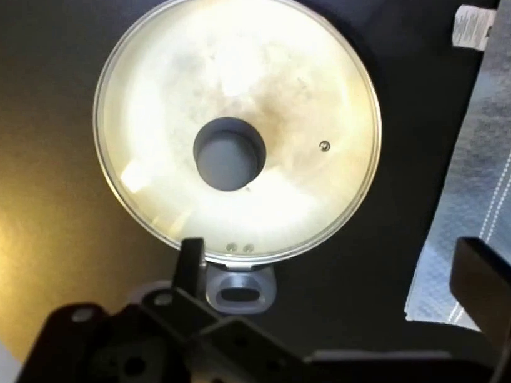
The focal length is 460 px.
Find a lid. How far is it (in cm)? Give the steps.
Location: (238, 121)
Edges: (103, 71), (371, 179)
Size in the image = √((371 − 103)² + (179 − 71)²) = 289 px
True size ≈ 26.4 cm
Depth = focal length × true size / size in the image = 460 × 26.4 / 289 = 42.0 cm
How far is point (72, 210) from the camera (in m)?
0.563
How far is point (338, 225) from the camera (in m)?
0.434
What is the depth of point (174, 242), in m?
0.524
